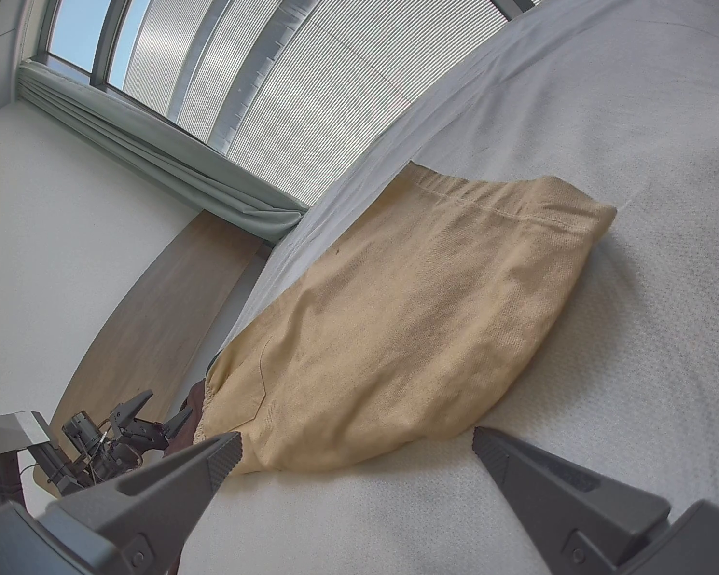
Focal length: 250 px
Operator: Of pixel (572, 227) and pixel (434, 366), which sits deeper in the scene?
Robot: pixel (434, 366)
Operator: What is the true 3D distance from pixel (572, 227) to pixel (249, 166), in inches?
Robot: about 55.4in
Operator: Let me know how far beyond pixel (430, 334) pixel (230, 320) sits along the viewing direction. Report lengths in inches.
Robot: about 37.3in
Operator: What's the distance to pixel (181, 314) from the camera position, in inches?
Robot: about 36.2in
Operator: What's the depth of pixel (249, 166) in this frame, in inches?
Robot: about 46.0in
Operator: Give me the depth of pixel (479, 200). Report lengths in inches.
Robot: about 5.6in
